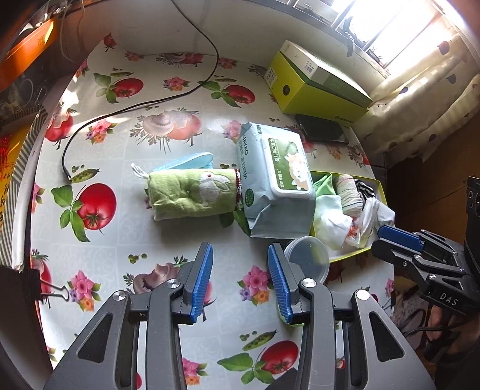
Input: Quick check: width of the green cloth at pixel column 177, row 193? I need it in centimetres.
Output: 5.7 centimetres
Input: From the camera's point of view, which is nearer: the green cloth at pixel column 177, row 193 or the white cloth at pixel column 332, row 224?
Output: The green cloth, I think.
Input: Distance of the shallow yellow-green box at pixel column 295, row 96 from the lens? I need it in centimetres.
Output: Roughly 33.0 centimetres from the viewpoint.
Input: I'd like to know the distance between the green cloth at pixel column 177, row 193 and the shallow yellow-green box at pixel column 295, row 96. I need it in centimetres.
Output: Estimated: 31.1 centimetres.
